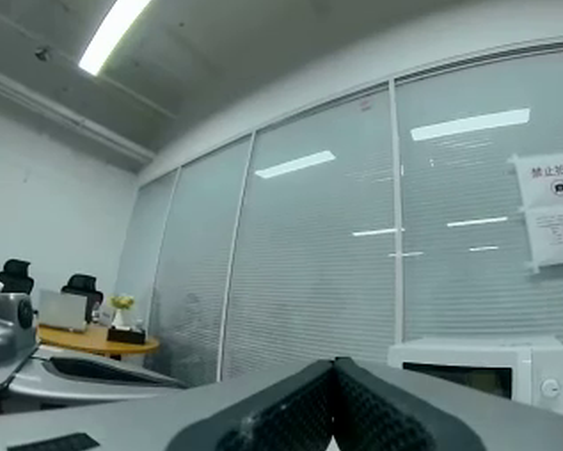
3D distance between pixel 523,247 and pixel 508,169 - 13 inches
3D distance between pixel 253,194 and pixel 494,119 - 56 inches
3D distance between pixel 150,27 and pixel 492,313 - 145 inches
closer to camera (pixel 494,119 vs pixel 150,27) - pixel 494,119
